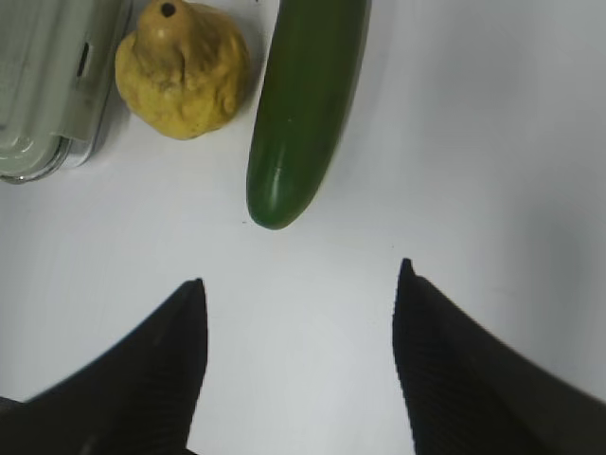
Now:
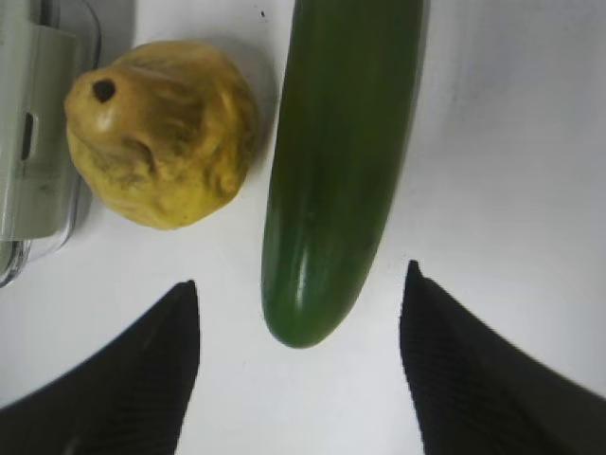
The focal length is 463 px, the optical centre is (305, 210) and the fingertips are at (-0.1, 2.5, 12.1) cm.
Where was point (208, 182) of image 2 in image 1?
[217, 98]
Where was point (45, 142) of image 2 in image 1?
[94, 67]
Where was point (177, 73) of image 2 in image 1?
[207, 16]
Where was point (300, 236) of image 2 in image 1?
[279, 136]
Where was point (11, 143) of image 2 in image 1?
[73, 61]
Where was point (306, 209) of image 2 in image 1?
[285, 117]
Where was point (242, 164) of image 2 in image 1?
[239, 94]
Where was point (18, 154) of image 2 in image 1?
[75, 72]
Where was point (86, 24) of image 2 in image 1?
out of view
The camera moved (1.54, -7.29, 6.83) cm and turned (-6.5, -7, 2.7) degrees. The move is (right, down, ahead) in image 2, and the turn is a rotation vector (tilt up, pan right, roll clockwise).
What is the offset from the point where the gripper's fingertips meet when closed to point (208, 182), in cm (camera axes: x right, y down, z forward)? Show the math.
Match in image 1: (217, 98)
Lens distortion: small
With the camera's turn undone = (217, 98) rotated by (6.5, 7, -2.7) degrees = (266, 46)
Shift in y = 46 - 182 = -136 px
Pixels from centre = 46 - 210 = -164 px
Depth = (focal length · move down - pixels from centre · move ahead) / shift = (463 · (-7.29) - (-164) · 6.83) / (-136) = (-3375.27 - (-1120.12)) / (-136) = -2255.15 / (-136) = 16.6 cm
Right of the camera = (x - centre x) · depth / focal length = (208 - 305) · 16.6 / 463 = -3.5 cm
Down from the camera = (y - centre y) · depth / focal length = (182 - 210) · 16.6 / 463 = -1.0 cm
From the fingertips = (right, down, depth) - fingertips = (-3.5, -1.0, 16.6) - (-0.1, 2.5, 12.1) = (-3.4, -3.5, 4.5) cm
Would closing now pinch that exact spot? no
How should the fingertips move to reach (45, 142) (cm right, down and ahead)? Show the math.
Match in image 1: (94, 67)
Lens distortion: small
With the camera's turn undone = (94, 67) rotated by (6.5, 7, -2.7) degrees = (145, 25)
Shift in y = 25 - 142 = -117 px
Pixels from centre = 25 - 210 = -185 px
Depth = (focal length · move down - pixels from centre · move ahead) / shift = (463 · (-7.29) - (-185) · 6.83) / (-117) = (-3375.27 - (-1263.55)) / (-117) = -2111.72 / (-117) = 18.0 cm
Right of the camera ≈ -9.9 cm
Down from the camera ≈ -2.6 cm
From the fingertips = (right, down, depth) - fingertips = (-9.9, -2.6, 18.0) - (-0.1, 2.5, 12.1) = (-9.8, -5.1, 5.9) cm
Would closing now pinch that exact spot? no
